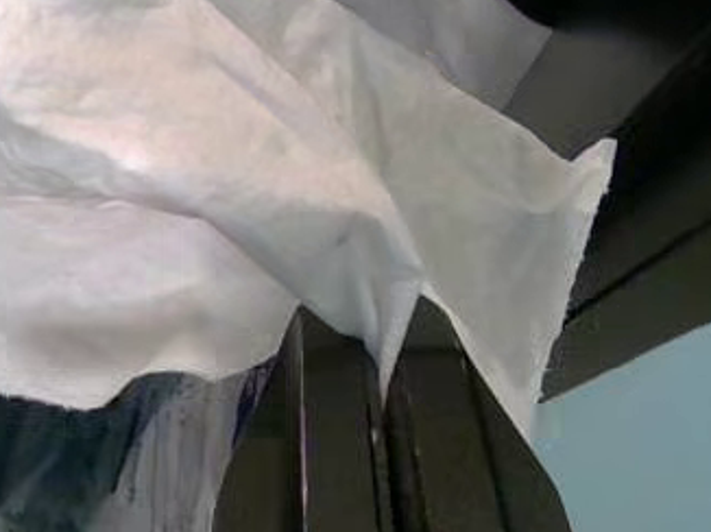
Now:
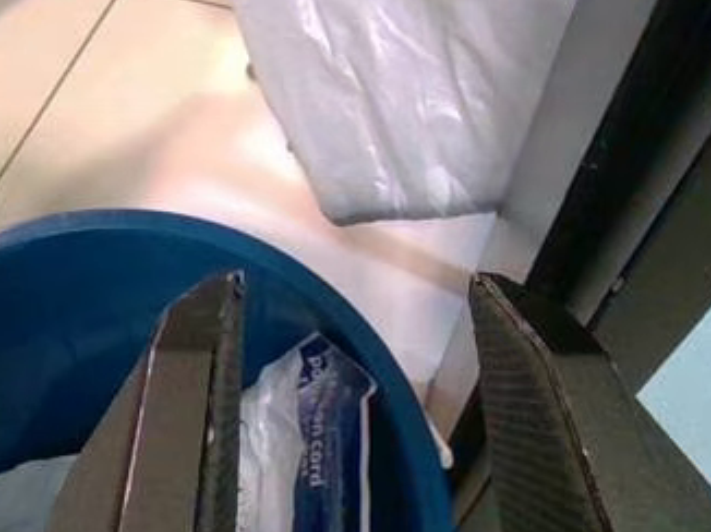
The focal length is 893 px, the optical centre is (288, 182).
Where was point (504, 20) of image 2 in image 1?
[475, 46]
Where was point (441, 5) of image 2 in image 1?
[425, 17]
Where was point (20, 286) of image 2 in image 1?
hidden
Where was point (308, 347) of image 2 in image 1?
hidden
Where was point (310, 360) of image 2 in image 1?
hidden
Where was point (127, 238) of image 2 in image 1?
hidden
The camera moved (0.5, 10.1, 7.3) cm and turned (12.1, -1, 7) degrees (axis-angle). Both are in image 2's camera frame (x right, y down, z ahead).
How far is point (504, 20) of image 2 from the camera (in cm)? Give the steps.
Same point in image 1: (475, 46)
Lens distortion: small
Without the rotation = (475, 46) rotated by (-12.1, 1, -7) degrees = (483, 213)
Disparity in y = 213 - 20 = 193 px
Pixels from centre = 213 - 182 = 31 px
Depth = (focal length * move down - pixels from centre * move ahead) / disparity = (893 * 10.1 - 31 * 7.3) / 193 = (9019.3 - 226.3) / 193 = 8793 / 193 = 45.6 cm
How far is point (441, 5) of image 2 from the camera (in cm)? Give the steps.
Same point in image 1: (425, 17)
Lens distortion: small
Without the rotation = (425, 17) rotated by (-12.1, 1, -7) degrees = (429, 191)
Disparity in y = 191 - 5 = 186 px
Pixels from centre = 191 - 182 = 9 px
Depth = (focal length * move down - pixels from centre * move ahead) / disparity = (893 * 10.1 - 9 * 7.3) / 186 = (9019.3 - 65.7) / 186 = 8953.6 / 186 = 48.1 cm
